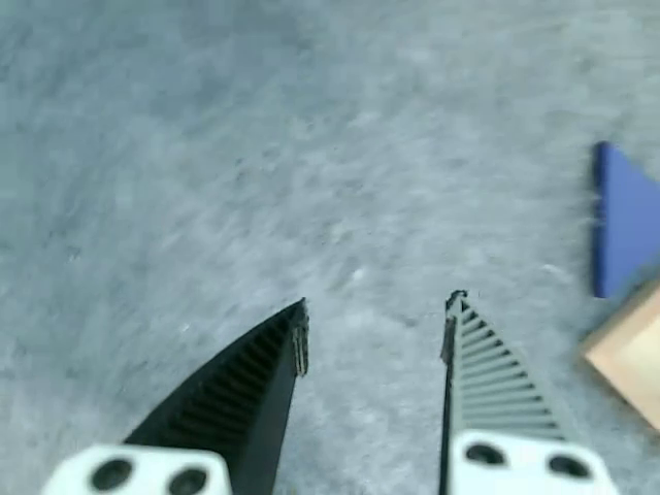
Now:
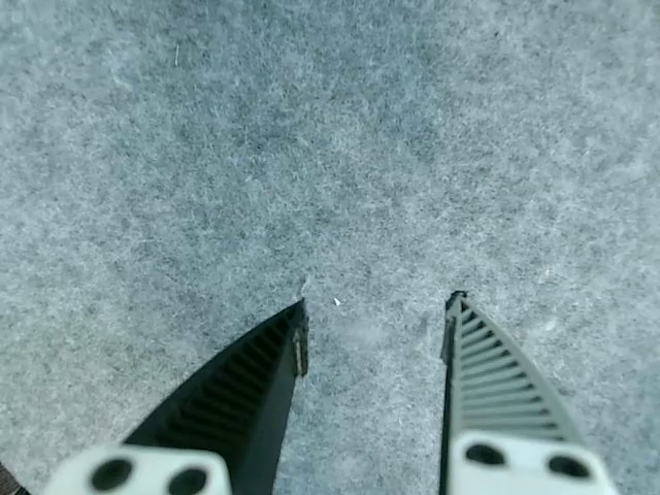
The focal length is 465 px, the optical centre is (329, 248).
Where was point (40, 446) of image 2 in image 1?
out of view
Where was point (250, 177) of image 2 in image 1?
[71, 257]
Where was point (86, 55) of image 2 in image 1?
out of view
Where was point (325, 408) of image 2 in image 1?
hidden
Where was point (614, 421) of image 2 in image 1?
hidden
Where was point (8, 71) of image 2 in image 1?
out of view
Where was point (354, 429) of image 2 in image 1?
hidden
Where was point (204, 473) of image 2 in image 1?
on the gripper
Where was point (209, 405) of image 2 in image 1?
on the gripper
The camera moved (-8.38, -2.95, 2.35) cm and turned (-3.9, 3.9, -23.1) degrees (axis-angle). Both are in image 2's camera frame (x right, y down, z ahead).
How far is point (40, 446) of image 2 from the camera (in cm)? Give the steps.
Match in image 1: out of view, so can't triangulate
Estimated depth ≈ 19.0 cm
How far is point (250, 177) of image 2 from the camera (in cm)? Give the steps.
Match in image 1: (71, 257)
Lens distortion: small
With the camera's turn undone = (71, 257) rotated by (3.9, -3.9, 23.1) degrees = (51, 112)
Parallax in x = 51 - 250 = -199 px
Pixels from centre = 51 - 329 = -278 px
Depth = (focal length · move right - pixels from centre · move ahead) / parallax = (465 · (-8.38) - (-278) · 2.35) / (-199) = (-3896.7 - (-653.3)) / (-199) = -3243.4 / (-199) = 16.3 cm
